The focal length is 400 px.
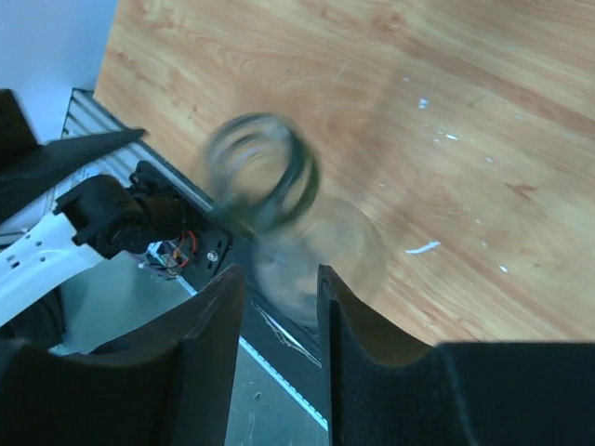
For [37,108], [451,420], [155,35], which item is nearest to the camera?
[451,420]

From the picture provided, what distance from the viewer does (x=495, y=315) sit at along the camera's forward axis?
1.179 feet

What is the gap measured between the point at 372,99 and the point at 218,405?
348 mm

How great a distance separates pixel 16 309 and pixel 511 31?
1.787ft

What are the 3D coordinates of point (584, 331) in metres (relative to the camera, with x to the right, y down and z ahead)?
(0.234, 0.088, 0.325)

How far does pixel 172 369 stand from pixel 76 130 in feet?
2.371

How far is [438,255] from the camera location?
38.0 centimetres

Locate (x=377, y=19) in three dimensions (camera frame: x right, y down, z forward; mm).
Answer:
(78, -197, 384)

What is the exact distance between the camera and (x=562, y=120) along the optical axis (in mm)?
316

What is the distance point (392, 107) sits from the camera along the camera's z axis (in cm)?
38.7

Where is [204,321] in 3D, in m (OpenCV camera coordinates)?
(-0.022, 0.023, 0.092)

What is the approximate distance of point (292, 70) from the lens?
440mm

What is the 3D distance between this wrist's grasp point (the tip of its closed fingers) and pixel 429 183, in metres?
0.268

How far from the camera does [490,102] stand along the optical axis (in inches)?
13.44

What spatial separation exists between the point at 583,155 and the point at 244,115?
1.127 ft

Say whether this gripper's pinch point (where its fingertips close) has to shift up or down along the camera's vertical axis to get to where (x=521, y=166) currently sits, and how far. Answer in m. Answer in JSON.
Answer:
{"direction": "up", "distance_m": 0.066}

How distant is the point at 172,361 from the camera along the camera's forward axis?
0.070 metres

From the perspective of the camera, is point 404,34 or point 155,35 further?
point 155,35

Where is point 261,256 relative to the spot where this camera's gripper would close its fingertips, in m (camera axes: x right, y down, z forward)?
(-0.037, 0.023, 0.345)

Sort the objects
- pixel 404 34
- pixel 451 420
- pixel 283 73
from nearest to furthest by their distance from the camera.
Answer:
pixel 451 420 < pixel 404 34 < pixel 283 73

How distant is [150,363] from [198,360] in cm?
3.0

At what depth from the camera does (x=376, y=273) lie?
0.416 m

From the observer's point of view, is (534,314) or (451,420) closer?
(451,420)

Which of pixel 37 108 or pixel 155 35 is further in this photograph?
pixel 37 108

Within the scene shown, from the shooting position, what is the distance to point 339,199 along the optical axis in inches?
16.88

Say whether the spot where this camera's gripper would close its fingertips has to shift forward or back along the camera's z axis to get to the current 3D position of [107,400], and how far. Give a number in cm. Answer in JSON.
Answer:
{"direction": "back", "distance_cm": 9.9}

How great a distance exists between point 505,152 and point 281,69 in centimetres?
25.0
